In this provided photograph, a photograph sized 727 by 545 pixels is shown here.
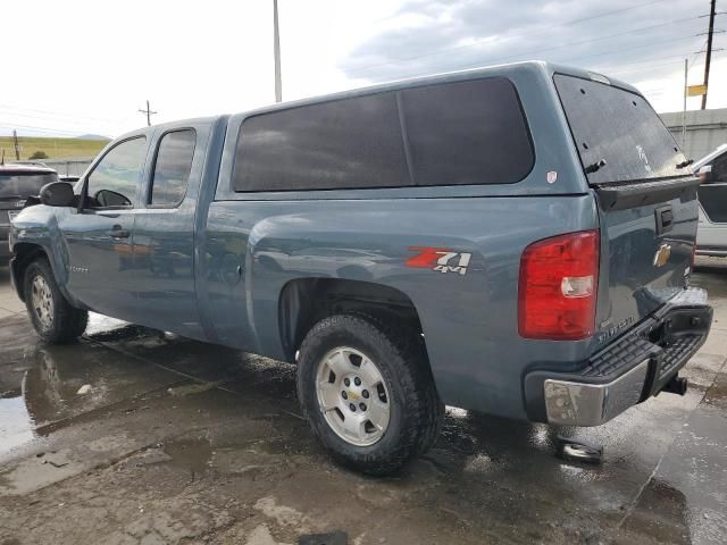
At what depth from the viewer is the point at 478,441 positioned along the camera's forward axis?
3.50 meters

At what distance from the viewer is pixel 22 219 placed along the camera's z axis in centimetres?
555

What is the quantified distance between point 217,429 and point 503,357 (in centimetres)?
202

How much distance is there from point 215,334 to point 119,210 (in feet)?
4.42

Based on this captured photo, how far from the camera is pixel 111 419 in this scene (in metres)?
3.92

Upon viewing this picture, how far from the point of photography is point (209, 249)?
12.0 feet

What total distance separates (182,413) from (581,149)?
9.72ft

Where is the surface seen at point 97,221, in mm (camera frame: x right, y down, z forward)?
(-2072, -393, 4664)

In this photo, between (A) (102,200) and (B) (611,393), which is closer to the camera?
(B) (611,393)

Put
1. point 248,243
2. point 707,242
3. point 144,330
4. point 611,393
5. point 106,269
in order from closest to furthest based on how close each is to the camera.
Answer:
point 611,393 → point 248,243 → point 106,269 → point 144,330 → point 707,242

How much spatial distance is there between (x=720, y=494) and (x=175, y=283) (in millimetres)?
3321

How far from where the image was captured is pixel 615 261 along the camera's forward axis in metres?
2.54

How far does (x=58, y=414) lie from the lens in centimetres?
403

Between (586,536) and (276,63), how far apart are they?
13.0 meters

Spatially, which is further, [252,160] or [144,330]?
[144,330]

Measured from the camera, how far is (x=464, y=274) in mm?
2516

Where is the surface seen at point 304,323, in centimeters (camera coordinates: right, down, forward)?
(-33, 29, 343)

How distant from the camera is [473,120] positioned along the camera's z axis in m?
2.66

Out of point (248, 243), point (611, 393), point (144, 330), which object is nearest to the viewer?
point (611, 393)

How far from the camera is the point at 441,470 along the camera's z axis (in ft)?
10.3

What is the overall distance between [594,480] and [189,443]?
2.25 m

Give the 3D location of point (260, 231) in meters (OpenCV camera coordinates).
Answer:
(-0.57, -0.23, 3.34)

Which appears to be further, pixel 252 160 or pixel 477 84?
pixel 252 160
